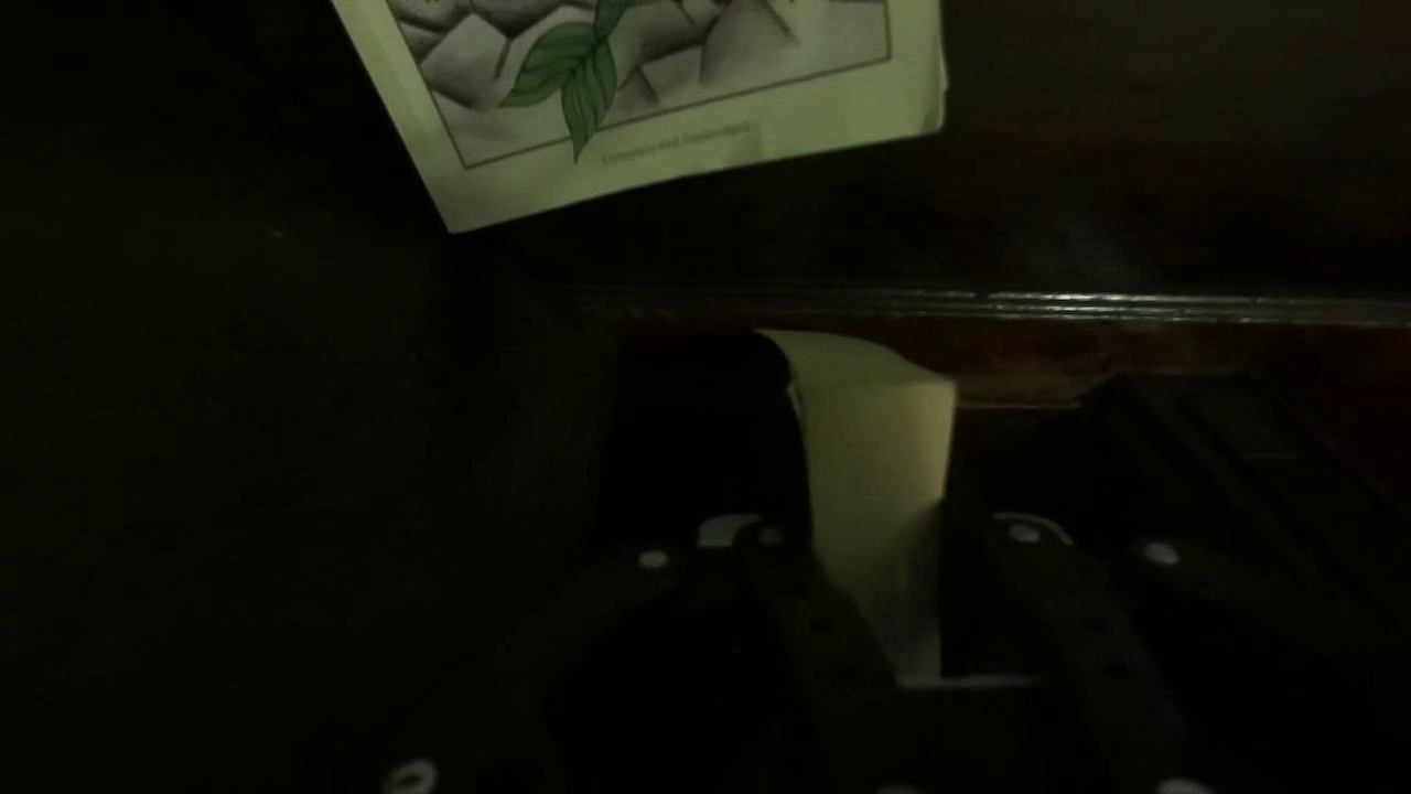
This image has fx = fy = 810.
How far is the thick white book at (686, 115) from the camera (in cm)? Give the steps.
True span ~ 12.6 cm
Endpoints: (390, 115), (943, 115)
Span in the image = 943 - 390 = 553 px
Distance = focal length * true span / span in the image = 810 * 12.6 / 553 = 18.5 cm
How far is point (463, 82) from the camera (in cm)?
18.5
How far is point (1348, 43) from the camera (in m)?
0.199
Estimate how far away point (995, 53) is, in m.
0.200
